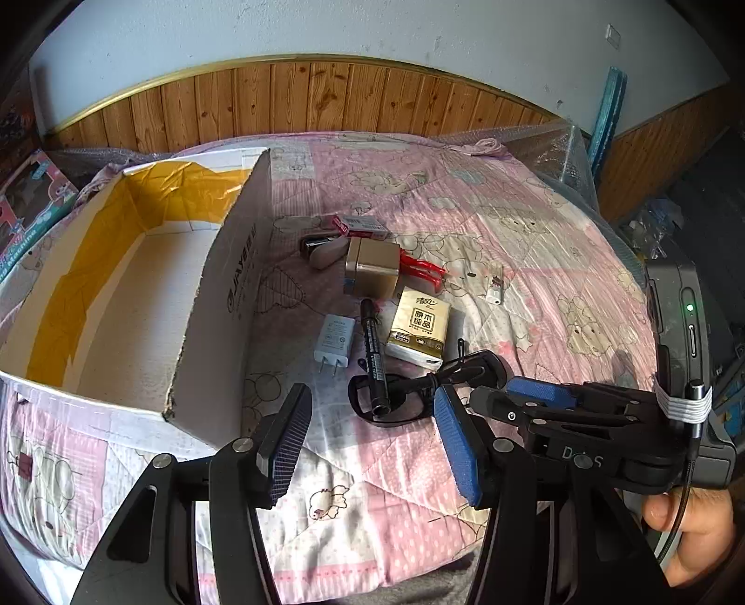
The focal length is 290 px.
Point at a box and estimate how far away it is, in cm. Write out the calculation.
Location: (417, 334)
Edge pixels: (393, 320), (445, 337)
Apparent size = √((445 - 393)² + (337 - 320)²) = 55 px
Real size ≈ 5.2 cm
Distance = focal length × real size / apparent size = 290 × 5.2 / 55 = 27.4 cm
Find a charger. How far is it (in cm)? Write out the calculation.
Location: (335, 339)
Edge pixels: (330, 364), (337, 315)
Apparent size = √((337 - 330)² + (364 - 315)²) = 49 px
Real size ≈ 4.7 cm
Distance = focal length × real size / apparent size = 290 × 4.7 / 49 = 27.8 cm
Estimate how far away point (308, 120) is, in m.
0.58
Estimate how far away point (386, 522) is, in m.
0.18
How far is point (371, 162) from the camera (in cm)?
55.2
